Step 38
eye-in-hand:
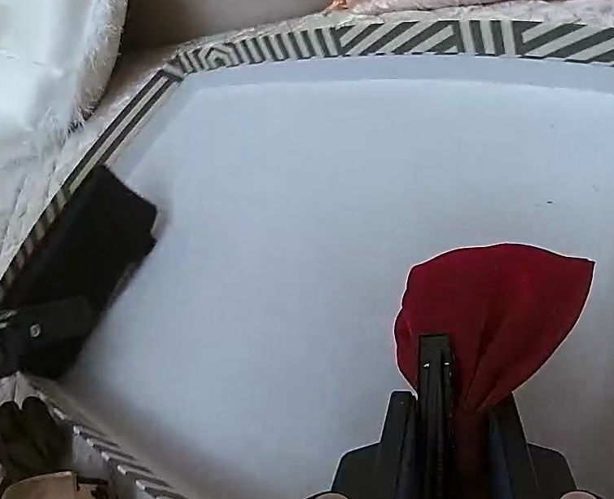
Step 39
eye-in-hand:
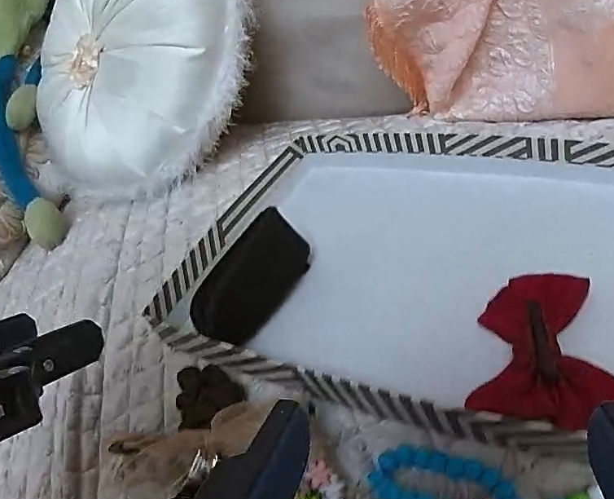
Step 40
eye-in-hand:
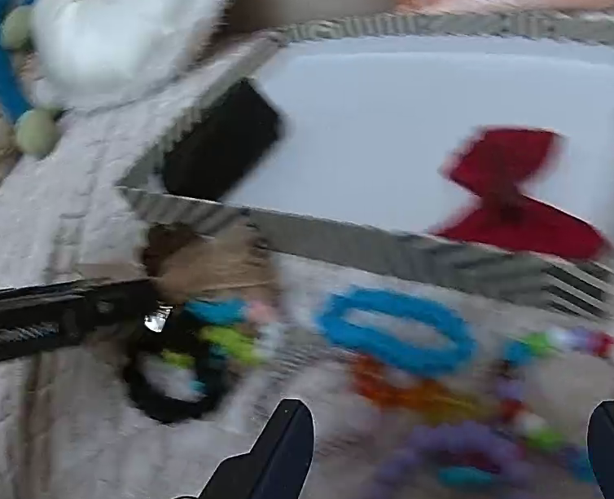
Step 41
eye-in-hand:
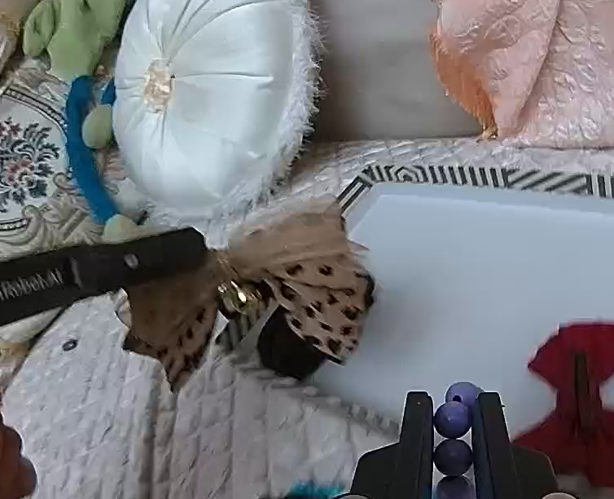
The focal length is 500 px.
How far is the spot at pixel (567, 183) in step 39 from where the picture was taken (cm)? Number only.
33.8
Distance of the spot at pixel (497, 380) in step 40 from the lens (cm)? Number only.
17.9
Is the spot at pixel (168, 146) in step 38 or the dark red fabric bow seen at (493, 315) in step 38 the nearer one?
dark red fabric bow seen at (493, 315) in step 38
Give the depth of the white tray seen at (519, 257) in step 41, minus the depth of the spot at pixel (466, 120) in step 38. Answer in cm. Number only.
12.6
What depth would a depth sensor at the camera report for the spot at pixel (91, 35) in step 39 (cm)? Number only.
57.0
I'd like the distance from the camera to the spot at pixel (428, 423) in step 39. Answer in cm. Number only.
23.2
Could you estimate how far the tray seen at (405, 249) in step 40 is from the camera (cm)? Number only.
21.3
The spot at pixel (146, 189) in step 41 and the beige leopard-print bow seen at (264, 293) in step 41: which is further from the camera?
spot at pixel (146, 189) in step 41
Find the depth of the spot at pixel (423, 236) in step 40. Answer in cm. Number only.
19.9
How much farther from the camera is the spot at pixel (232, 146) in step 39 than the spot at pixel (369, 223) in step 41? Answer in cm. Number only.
16.2
